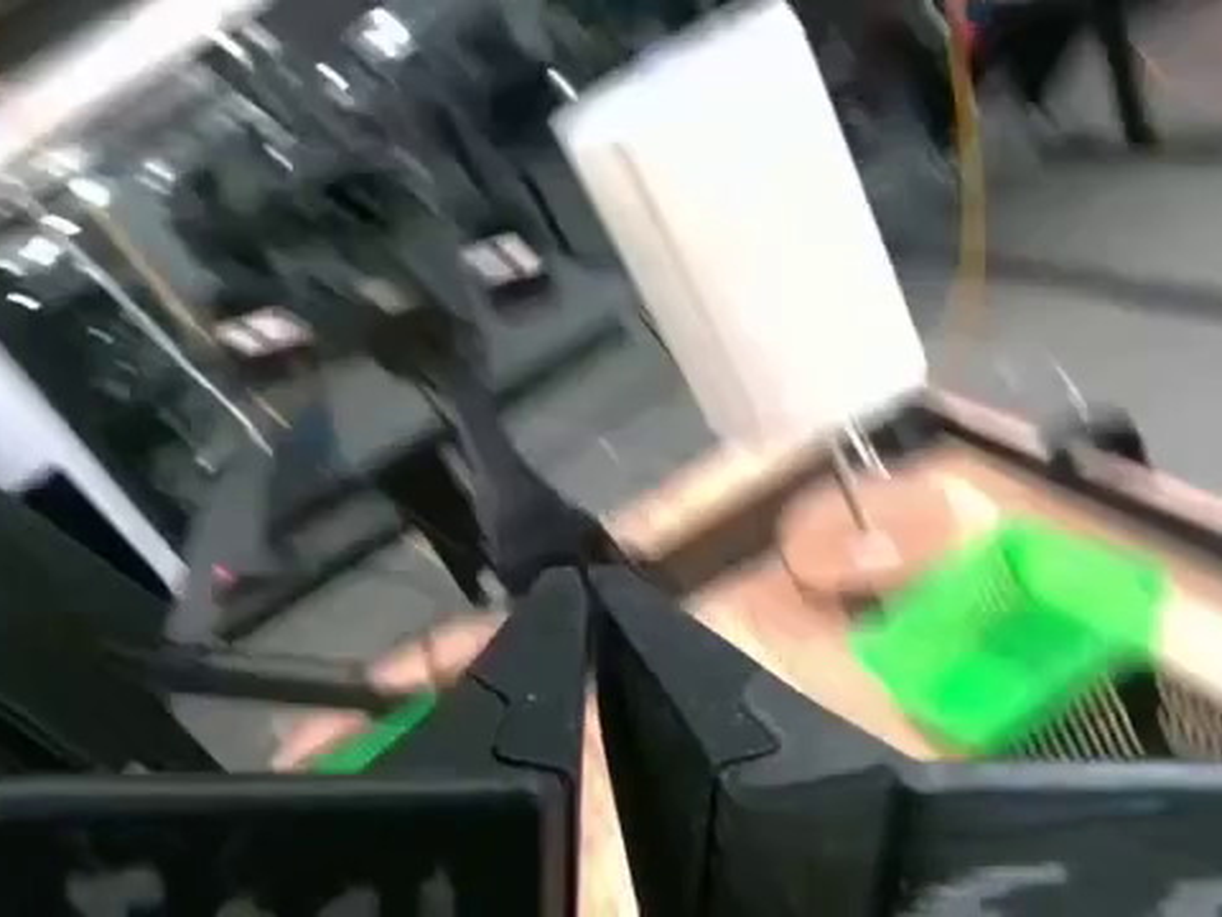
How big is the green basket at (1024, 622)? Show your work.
Physical size ≈ 16.4 cm
Edge pixels: (898, 702), (1136, 555)
Size in the image = √((1136 − 898)² + (702 − 555)²) = 280 px
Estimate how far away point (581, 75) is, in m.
3.485
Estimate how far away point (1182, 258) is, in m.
2.201
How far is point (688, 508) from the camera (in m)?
0.836
